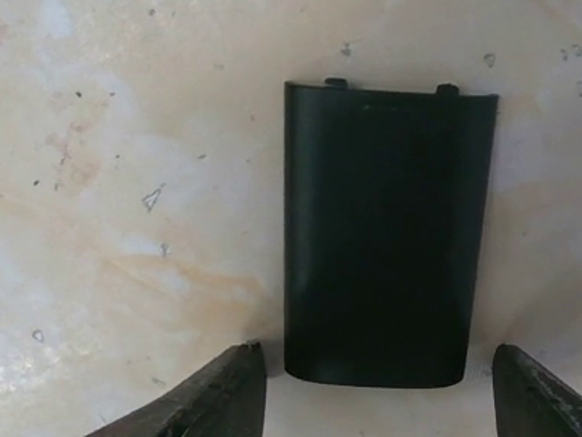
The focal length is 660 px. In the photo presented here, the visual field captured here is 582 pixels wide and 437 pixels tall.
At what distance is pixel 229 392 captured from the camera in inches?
4.53

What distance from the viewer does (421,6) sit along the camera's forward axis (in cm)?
11.6

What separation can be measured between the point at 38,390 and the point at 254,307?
0.059m

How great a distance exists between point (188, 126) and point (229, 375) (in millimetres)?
48

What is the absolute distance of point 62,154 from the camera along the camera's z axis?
138 millimetres

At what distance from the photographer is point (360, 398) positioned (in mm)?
152

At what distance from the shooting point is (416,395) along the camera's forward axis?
150 millimetres

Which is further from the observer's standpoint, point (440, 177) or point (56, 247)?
point (56, 247)

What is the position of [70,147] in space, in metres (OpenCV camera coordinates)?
(-0.042, -0.014, 0.137)

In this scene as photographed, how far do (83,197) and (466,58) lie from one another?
81 millimetres

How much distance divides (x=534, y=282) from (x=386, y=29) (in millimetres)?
60

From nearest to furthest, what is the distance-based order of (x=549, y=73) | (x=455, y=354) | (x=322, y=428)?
(x=549, y=73) < (x=455, y=354) < (x=322, y=428)

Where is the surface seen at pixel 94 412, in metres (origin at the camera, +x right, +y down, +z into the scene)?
(-0.047, 0.047, 0.165)

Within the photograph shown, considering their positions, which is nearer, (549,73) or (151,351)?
(549,73)

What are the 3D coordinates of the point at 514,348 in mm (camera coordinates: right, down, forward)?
(47, 27, 131)

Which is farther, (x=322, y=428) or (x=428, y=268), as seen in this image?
(x=322, y=428)

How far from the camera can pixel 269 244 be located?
0.139 meters

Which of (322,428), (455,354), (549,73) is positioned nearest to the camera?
(549,73)

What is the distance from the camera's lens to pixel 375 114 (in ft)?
0.394

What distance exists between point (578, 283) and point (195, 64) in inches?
3.50

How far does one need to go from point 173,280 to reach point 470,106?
7.3 cm

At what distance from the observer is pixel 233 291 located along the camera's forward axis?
0.145m

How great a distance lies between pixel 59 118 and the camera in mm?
135
